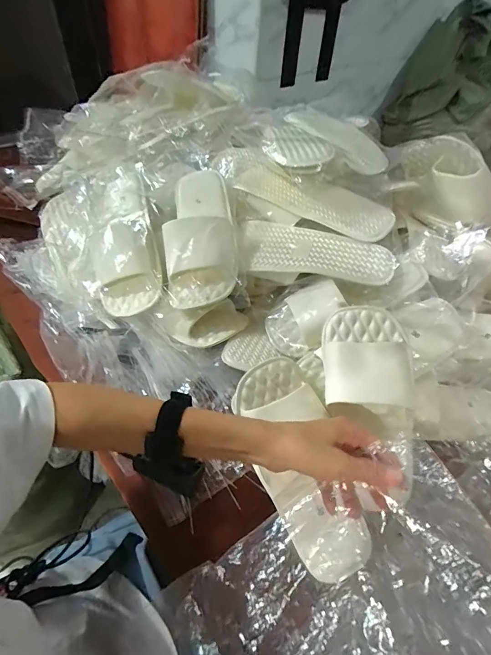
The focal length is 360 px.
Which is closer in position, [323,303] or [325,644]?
[325,644]

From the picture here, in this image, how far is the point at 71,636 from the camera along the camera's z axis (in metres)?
0.401

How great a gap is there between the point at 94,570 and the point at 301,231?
591 mm

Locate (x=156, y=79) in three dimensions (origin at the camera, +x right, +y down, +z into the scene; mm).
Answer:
(-185, -518, 755)

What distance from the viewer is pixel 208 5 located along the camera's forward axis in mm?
1508

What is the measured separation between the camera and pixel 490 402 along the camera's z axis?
0.494 meters

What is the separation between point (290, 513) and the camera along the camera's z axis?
1.156 ft

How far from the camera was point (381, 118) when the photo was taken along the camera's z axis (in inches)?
81.63

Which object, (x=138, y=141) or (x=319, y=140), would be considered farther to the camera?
(x=138, y=141)

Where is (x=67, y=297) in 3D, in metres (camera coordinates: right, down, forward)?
(-0.297, -0.051, 0.605)

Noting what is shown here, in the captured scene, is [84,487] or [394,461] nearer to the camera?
[394,461]

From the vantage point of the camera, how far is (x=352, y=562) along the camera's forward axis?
323mm

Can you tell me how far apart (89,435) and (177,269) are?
268 millimetres

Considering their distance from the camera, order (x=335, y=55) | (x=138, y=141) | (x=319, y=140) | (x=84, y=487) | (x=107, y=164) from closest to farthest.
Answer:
(x=319, y=140)
(x=138, y=141)
(x=107, y=164)
(x=84, y=487)
(x=335, y=55)

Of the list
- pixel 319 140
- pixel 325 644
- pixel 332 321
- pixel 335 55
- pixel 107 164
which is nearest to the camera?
pixel 325 644

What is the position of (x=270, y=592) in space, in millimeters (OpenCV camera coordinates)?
(23, 243, 332)

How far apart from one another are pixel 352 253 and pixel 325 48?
1.787 m

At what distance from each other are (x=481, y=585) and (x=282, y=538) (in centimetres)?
16.8

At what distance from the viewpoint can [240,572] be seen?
1.206ft

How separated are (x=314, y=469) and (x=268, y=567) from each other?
0.114 m

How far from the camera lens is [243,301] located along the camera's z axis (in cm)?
51.4

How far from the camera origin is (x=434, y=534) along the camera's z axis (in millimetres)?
317

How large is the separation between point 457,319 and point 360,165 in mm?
290
